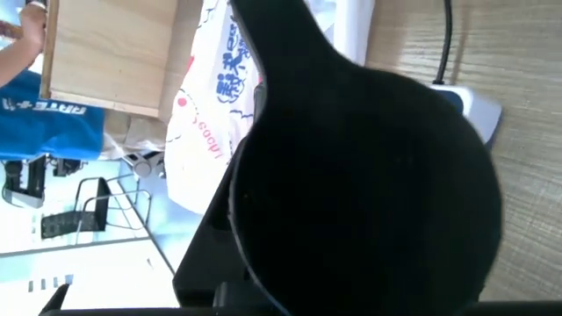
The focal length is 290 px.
How far is pixel (x=101, y=240) to pixel (x=116, y=125)?
A: 1947 mm
B: 5346 mm
C: 3227 mm
-> A: 1947 mm
500 mm — is pixel (x=176, y=82) closer than that to the camera?
A: Yes
B: No
-> B: No
Depth reading at pixel (x=131, y=216)?
A: 3781 mm
B: 2623 mm
C: 5449 mm
-> B: 2623 mm
How far does pixel (x=116, y=125) lie from the point of view of this shot?
A: 2466 mm
B: 1545 mm
C: 968 mm
D: 606 mm
-> C: 968 mm
what depth is pixel (x=78, y=276) at
A: 1076 mm
B: 4086 mm
C: 2096 mm
-> C: 2096 mm
Estimate the camera's range to pixel (x=536, y=31).
A: 76 mm
B: 127 mm
C: 212 mm
D: 46 mm
-> C: 212 mm
Where along the depth axis is pixel (x=101, y=240), counting from the camera?
A: 2442 mm
B: 1503 mm
C: 925 mm
D: 3968 mm
-> A: 2442 mm
what is distance of pixel (x=534, y=206) to the camera
A: 293 mm
B: 199 mm
C: 135 mm
-> B: 199 mm
